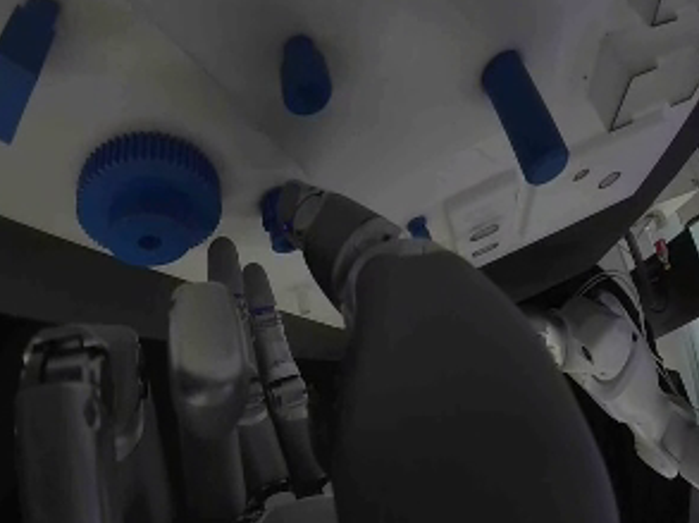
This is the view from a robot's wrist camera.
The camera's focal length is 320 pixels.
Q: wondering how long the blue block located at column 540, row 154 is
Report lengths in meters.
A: 0.040 meters
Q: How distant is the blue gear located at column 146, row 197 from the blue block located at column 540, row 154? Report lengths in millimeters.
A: 138 millimeters
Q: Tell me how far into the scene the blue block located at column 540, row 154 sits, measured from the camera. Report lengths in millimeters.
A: 88 millimeters
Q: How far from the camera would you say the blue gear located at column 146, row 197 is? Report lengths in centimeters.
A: 10.6 centimeters
